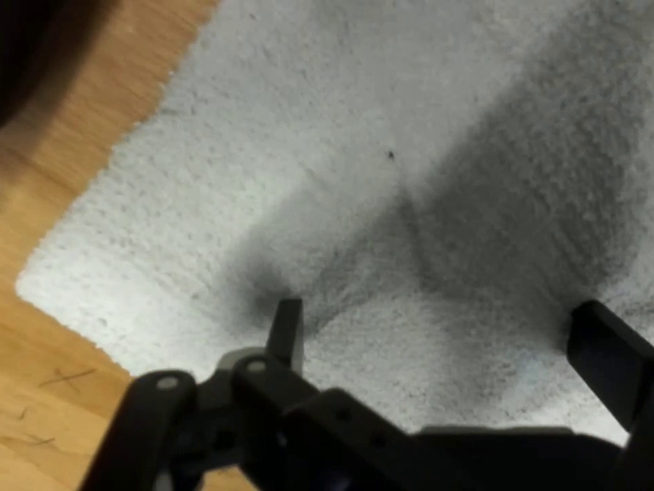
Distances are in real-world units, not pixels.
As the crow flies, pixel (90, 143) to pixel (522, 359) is 6 in.
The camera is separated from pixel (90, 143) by 6 in.
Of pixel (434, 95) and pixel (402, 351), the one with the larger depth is pixel (402, 351).
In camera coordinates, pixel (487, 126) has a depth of 5 in.
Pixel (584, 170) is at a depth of 5 in.
